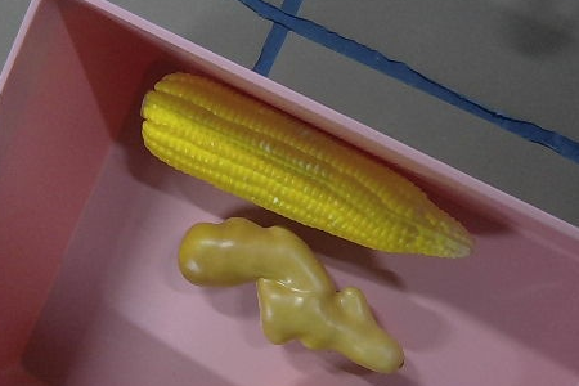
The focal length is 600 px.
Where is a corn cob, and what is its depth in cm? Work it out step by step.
Position in the image: (295, 166)
Edges: (143, 102), (469, 249)
Apparent size = sqrt((469 - 143)^2 + (249 - 102)^2) = 358 px
Physical size: about 18.5 cm
Distance = focal length * physical size / apparent size = 600 * 18.5 / 358 = 31.0 cm
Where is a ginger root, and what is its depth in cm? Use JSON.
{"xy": [288, 296], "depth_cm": 32.3}
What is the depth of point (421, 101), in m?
0.328
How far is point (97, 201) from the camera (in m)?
0.368
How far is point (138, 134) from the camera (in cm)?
35.9
